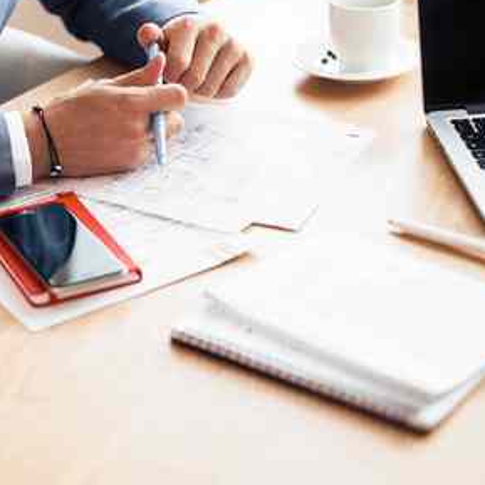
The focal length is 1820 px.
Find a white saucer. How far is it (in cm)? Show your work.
Pixel: (336, 71)
Edge pixels: (294, 61), (417, 64)
Apparent size = √((417 - 294)² + (64 - 61)²) = 123 px
Physical size ≈ 13.6 cm
Depth = focal length × physical size / apparent size = 1820 × 13.6 / 123 = 201.2 cm
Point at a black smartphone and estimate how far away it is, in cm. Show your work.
Pixel: (62, 250)
Edge pixels: (4, 215), (118, 284)
Apparent size = √((118 - 4)² + (284 - 215)²) = 133 px
Physical size ≈ 12.1 cm
Depth = focal length × physical size / apparent size = 1820 × 12.1 / 133 = 165.6 cm
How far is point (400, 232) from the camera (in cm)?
168.4
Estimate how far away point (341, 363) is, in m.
1.492
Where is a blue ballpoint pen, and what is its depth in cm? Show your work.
Pixel: (158, 116)
Edge pixels: (153, 42), (161, 165)
Apparent size = √((161 - 153)² + (165 - 42)²) = 123 px
Physical size ≈ 12.3 cm
Depth = focal length × physical size / apparent size = 1820 × 12.3 / 123 = 182.0 cm
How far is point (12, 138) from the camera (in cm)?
178.6
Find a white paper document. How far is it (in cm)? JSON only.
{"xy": [123, 224], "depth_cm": 172.6}
